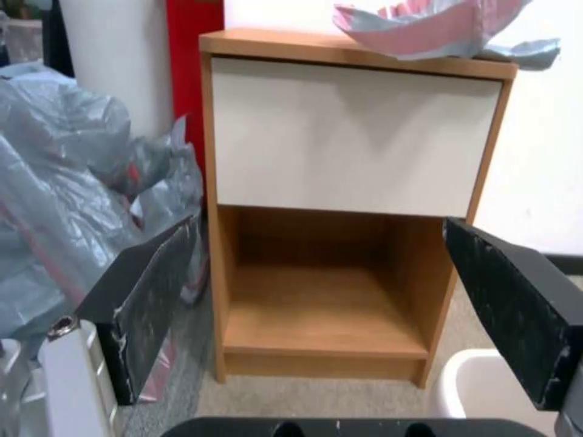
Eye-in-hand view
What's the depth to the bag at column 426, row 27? 292 mm
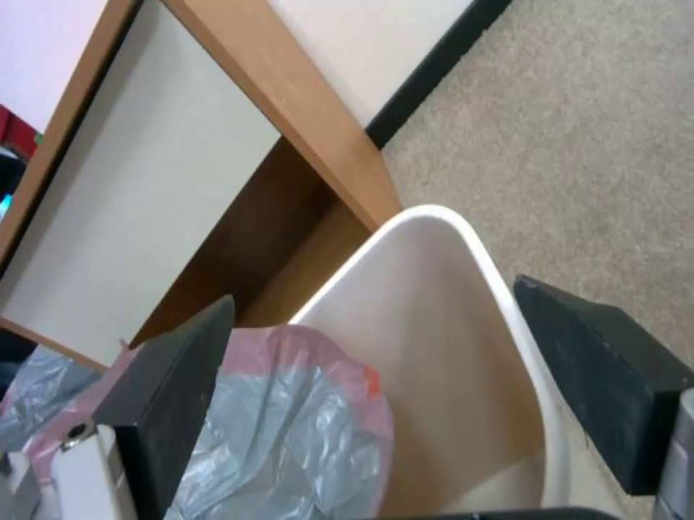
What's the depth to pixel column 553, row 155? 490 mm
